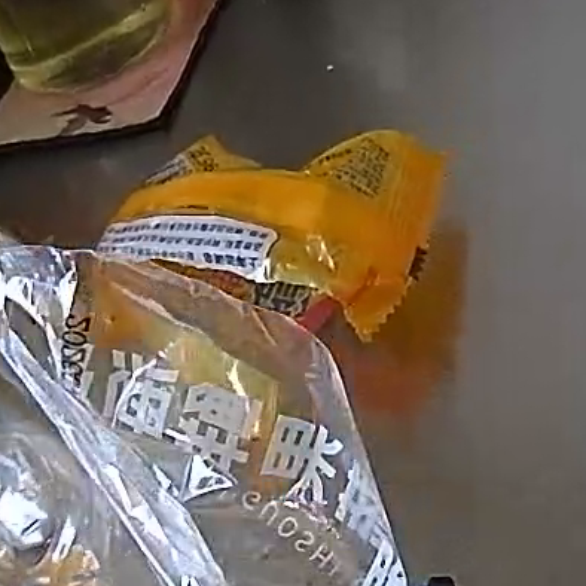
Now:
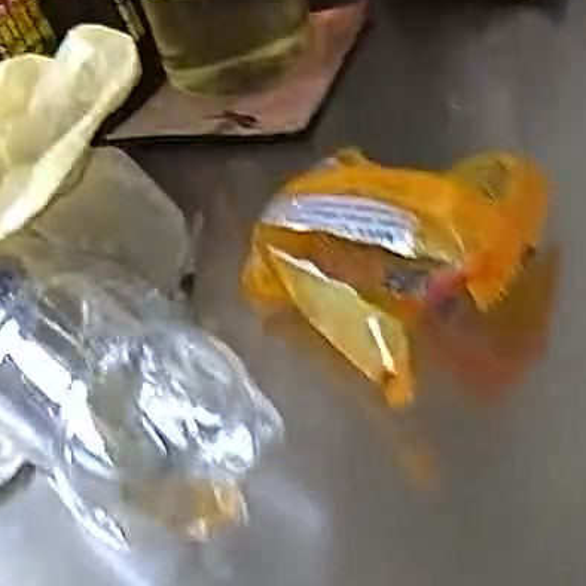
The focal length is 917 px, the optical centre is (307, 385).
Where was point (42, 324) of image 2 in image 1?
out of view
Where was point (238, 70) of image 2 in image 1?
[87, 57]
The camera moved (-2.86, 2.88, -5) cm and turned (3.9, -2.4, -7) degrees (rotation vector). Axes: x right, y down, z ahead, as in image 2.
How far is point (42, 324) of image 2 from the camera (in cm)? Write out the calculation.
Same point in image 1: out of view, so can't triangulate
Depth ≈ 26.9 cm
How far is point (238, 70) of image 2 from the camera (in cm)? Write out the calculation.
Same point in image 1: (87, 57)
Lens distortion: too large to triangulate
Depth ≈ 42.9 cm
